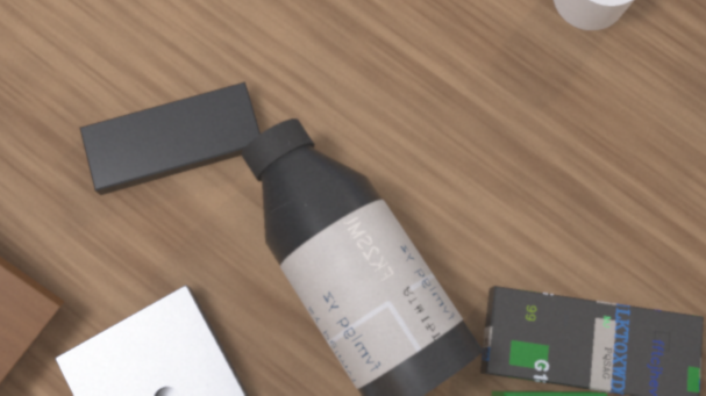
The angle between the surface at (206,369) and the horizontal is 0 degrees.
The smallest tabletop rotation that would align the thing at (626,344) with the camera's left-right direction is 8 degrees.
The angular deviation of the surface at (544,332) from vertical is 90 degrees.
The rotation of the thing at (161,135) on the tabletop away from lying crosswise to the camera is 17 degrees.
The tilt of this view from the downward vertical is 12 degrees.
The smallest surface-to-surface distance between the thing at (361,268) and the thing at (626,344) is 0.7 cm.
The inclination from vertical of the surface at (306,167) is 59 degrees.
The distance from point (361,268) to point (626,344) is 12.6 cm.
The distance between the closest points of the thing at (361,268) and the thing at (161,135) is 0.4 cm.
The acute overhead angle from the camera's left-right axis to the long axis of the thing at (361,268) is 57 degrees.
